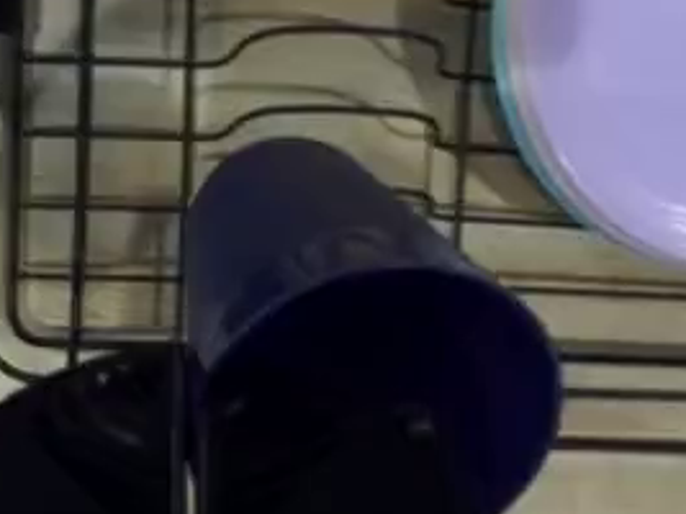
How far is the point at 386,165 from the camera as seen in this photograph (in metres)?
0.392

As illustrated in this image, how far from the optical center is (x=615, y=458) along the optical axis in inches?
16.94

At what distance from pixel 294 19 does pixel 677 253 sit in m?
0.165

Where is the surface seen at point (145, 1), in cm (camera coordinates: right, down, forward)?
(-7.7, -10.0, 36.2)

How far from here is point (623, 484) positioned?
1.420 feet

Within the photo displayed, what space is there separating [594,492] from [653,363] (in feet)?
0.200

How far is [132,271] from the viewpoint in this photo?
0.371 m

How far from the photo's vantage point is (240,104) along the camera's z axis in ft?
1.229

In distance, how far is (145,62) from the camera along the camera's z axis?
0.361 metres

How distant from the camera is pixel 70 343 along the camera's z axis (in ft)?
1.198

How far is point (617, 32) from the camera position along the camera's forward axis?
1.180 feet

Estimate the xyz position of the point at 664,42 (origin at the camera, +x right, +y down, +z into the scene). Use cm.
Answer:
(11.3, -7.7, 36.5)

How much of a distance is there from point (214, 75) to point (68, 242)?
88 mm

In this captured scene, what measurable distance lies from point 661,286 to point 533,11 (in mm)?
148

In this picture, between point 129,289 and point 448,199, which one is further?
point 448,199
